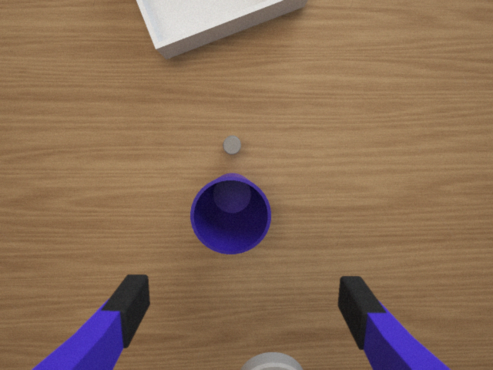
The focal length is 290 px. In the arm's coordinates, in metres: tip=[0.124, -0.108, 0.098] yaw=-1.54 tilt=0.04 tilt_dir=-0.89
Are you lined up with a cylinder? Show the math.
Cylinder: at (232, 145)
Going straight down, the gripper lands at: (239, 194)
Error right in the picture: about -0.008 m
Error up in the picture: about 0.056 m
Picture right, in the arm's axes = (cos(yaw), sin(yaw)) = (cos(-1.54), sin(-1.54)) = (0.031, -1.000)
Picture up, in the arm's axes = (-sin(yaw), cos(yaw)) = (1.000, 0.031)
Move = error right * picture right + error up * picture up = -0.008 * (0.031, -1.000) + 0.056 * (1.000, 0.031) = (0.056, 0.010) m
New position = tip + move = (0.124, -0.108) + (0.056, 0.010) = (0.180, -0.098) m
Distance to move = sqrt(0.056^2 + 0.010^2) = 0.057 m
Lined up (within 0.02 m)? 0.057 >= 0.02, so no
